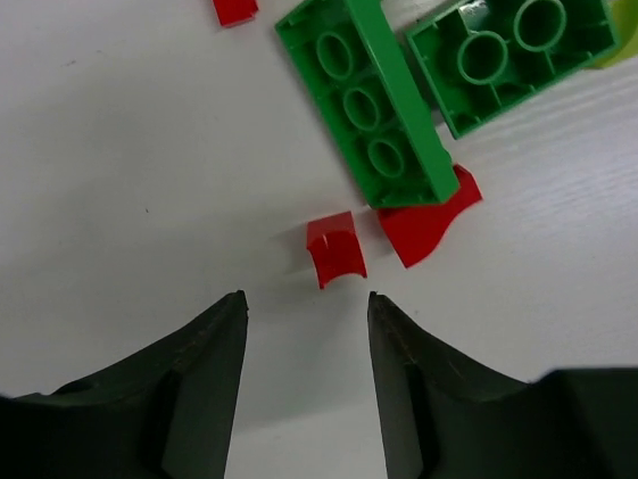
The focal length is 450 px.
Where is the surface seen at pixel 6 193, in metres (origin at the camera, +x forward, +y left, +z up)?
(0.155, 0.108, 0.016)

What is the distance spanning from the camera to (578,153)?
147 mm

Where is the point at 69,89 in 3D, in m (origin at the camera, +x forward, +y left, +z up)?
(0.142, 0.079, 0.048)

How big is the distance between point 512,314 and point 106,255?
15.4cm

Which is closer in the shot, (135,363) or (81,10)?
(135,363)

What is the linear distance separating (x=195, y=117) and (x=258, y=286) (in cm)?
6.3

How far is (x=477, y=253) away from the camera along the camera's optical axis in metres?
0.161

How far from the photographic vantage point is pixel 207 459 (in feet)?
0.333

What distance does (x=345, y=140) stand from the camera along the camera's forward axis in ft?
0.464

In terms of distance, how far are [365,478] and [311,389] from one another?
0.057 meters

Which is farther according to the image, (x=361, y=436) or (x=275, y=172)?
(x=361, y=436)

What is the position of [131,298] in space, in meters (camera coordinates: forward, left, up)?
(0.170, 0.071, -0.023)

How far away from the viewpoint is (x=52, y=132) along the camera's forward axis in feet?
0.483

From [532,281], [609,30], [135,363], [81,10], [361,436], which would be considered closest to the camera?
[135,363]

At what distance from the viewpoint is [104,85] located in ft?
0.465

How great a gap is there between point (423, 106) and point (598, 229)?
88 mm

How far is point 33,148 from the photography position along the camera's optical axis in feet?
0.489

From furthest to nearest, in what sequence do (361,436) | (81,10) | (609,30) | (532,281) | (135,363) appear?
1. (361,436)
2. (532,281)
3. (81,10)
4. (609,30)
5. (135,363)

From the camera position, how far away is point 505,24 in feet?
0.385

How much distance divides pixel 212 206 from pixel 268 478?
13.2cm

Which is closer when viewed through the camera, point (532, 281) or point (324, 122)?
point (324, 122)

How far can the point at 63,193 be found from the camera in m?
0.155

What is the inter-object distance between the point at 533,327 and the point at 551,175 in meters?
0.060
